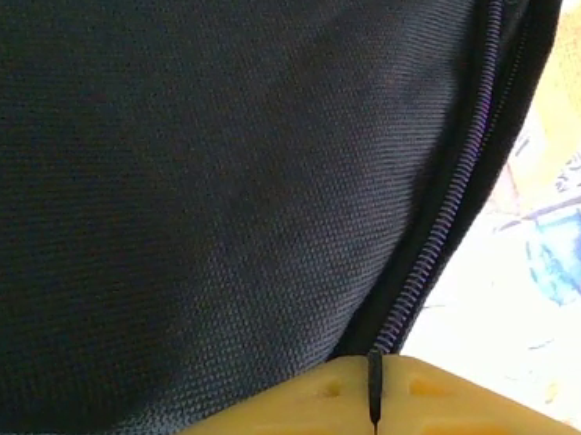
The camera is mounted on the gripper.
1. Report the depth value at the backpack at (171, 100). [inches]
About 4.6 inches
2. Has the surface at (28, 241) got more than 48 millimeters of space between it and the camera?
Yes
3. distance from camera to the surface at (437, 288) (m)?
About 0.330 meters
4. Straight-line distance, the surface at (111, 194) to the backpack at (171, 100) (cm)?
About 2.1 centimeters
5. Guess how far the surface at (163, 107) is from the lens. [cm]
About 11.6 centimeters
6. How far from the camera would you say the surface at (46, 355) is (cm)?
About 10.3 centimeters
